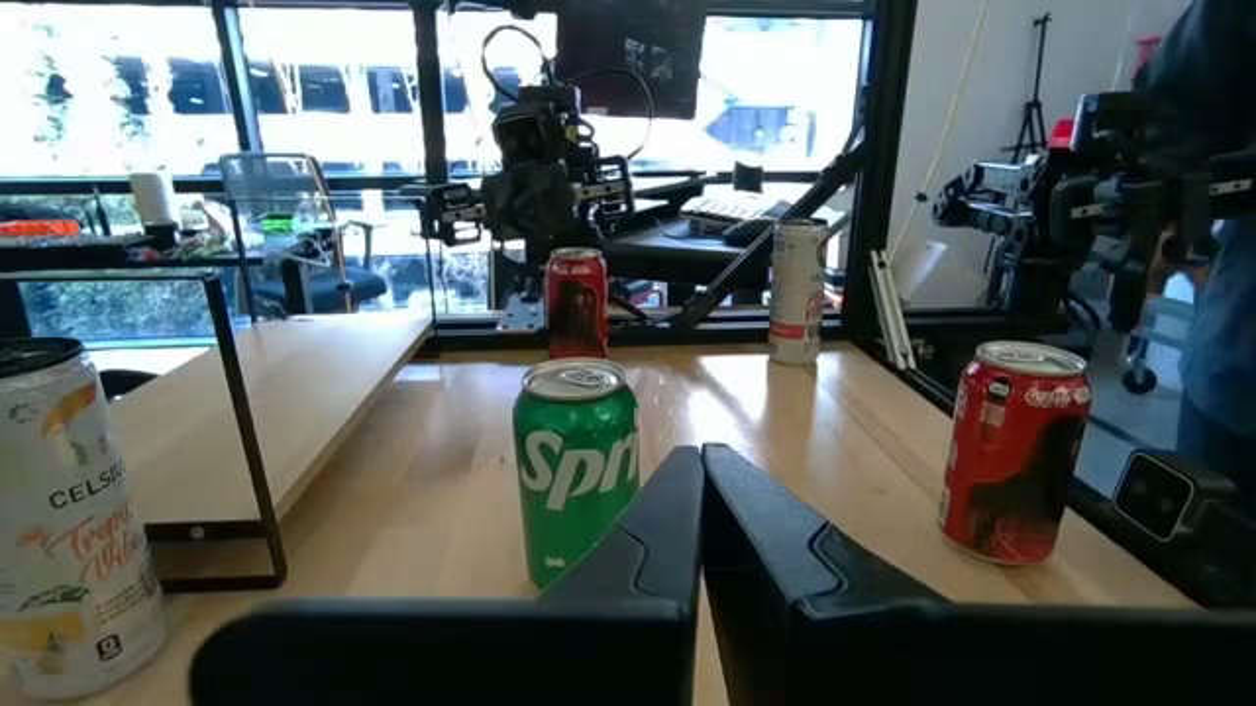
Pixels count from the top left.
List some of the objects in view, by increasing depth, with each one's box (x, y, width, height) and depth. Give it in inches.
1. white Celsius can: [0, 339, 167, 359], 10.5 in
2. green Sprite can: [514, 359, 126, 229], 11.2 in
3. red Coca-Cola can: [938, 341, 153, 224], 13.4 in
4. black camera: [1113, 451, 123, 92], 14.8 in
5. white Celsius can: [769, 220, 61, 145], 26.4 in
6. keyboard: [681, 192, 108, 41], 45.6 in
7. black monitor: [555, 0, 151, 120], 48.0 in
8. white paper roll: [130, 173, 49, 53], 83.0 in
9. chair: [220, 153, 167, 161], 116.0 in
10. black tripod: [1005, 12, 47, 153], 128.4 in

